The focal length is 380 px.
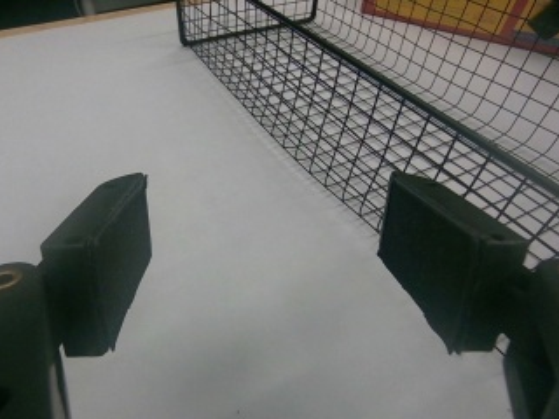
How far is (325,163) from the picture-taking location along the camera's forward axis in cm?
23.9

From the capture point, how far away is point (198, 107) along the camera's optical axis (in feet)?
0.898

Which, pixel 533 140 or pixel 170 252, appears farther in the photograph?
pixel 533 140

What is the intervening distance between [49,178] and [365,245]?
0.180 metres

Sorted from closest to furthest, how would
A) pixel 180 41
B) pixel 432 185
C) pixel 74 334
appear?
pixel 74 334
pixel 432 185
pixel 180 41

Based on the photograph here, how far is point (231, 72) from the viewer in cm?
31.0

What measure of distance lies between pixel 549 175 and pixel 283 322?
7.74 inches

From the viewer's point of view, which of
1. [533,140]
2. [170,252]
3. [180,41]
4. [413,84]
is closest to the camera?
[170,252]

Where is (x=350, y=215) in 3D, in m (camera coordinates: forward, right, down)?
(0.208, 0.037, 0.003)

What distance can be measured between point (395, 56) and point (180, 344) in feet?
1.043

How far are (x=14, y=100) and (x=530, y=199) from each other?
348mm

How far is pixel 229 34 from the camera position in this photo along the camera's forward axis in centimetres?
36.2

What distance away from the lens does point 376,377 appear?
0.148 m

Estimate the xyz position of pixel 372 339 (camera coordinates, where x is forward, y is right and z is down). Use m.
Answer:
(0.159, 0.038, 0.053)

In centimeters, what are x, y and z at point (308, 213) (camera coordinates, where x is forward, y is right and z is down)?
(20.7, 1.5, 0.2)

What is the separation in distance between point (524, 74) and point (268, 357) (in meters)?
0.342

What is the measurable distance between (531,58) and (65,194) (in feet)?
1.363

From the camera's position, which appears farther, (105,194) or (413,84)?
(413,84)

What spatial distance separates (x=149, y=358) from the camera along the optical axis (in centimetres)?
14.2

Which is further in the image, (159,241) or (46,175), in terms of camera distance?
(46,175)

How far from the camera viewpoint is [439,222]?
0.085m

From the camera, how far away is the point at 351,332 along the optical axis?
0.524 ft

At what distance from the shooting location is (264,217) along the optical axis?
0.201 meters
